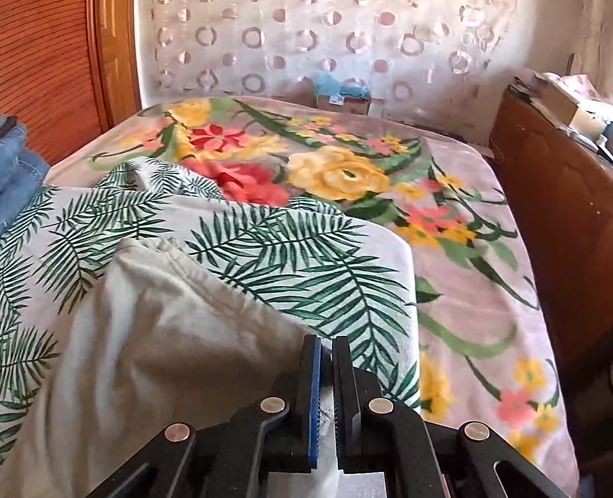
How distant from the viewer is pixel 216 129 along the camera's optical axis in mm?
1044

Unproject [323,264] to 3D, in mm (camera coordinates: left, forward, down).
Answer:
(-14, 257, 13)

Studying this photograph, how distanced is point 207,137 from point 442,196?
796mm

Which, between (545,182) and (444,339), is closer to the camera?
(444,339)

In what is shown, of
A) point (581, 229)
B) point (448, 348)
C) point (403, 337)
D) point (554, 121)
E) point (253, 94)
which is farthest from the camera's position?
point (253, 94)

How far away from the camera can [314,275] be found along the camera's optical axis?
24.8 cm

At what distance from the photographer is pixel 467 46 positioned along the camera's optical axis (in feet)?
4.386

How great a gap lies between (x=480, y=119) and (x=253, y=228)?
1.941m

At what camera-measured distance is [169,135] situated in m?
0.944

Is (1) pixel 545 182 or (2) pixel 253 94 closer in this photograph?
(1) pixel 545 182

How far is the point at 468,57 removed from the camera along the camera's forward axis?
54.33 inches

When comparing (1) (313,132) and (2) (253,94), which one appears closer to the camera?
(1) (313,132)

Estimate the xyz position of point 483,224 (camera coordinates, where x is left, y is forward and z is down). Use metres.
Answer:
(-0.484, 0.752, -0.074)

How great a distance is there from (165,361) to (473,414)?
0.475 m

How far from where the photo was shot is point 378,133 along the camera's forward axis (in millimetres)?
1113

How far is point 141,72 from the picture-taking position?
1.725 metres

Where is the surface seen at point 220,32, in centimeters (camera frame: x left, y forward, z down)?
(55.4, 152.8, -135.5)

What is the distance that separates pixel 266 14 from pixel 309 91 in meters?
0.586

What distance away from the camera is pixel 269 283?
240mm

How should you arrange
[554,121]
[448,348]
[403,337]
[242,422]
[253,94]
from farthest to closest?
[253,94]
[554,121]
[448,348]
[403,337]
[242,422]

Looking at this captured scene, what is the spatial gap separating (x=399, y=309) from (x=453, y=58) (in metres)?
1.838

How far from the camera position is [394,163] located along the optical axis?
947mm

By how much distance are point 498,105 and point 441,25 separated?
631mm
